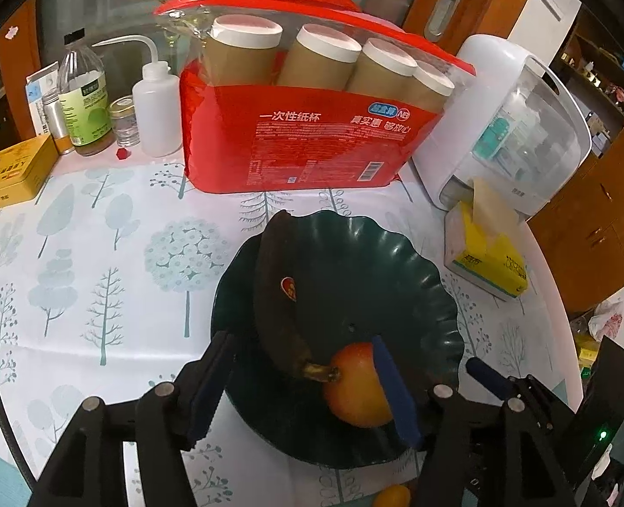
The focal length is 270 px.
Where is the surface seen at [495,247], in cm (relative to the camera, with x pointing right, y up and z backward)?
(23.4, 1.2, -28.5)

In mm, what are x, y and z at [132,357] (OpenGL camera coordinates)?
(-151, -86, -176)

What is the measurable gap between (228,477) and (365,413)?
4.74 inches

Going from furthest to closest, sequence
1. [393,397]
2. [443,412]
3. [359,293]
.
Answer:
[359,293], [393,397], [443,412]

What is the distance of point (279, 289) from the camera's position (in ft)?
0.683

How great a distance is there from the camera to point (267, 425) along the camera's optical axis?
163 millimetres

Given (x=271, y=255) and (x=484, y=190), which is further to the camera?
(x=484, y=190)

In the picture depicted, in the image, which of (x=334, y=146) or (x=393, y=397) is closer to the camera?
(x=393, y=397)

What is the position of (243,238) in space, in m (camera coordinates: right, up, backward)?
(-0.070, 0.015, -0.268)

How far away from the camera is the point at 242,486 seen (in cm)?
14.5

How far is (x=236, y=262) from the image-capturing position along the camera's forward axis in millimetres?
223

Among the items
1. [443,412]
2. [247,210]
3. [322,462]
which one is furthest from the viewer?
[247,210]

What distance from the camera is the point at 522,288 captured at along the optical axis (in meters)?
0.292

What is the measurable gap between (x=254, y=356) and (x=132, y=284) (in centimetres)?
13.5

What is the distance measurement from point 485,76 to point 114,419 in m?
0.425

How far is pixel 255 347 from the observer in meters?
0.200

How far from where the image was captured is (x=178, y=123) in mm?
289

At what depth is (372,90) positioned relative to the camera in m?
0.216

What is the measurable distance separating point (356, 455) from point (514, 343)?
0.291m

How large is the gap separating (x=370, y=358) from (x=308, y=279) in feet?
0.353

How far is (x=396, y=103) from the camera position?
0.226m

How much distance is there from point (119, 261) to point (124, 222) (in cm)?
5.1

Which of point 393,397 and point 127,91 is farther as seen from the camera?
point 127,91
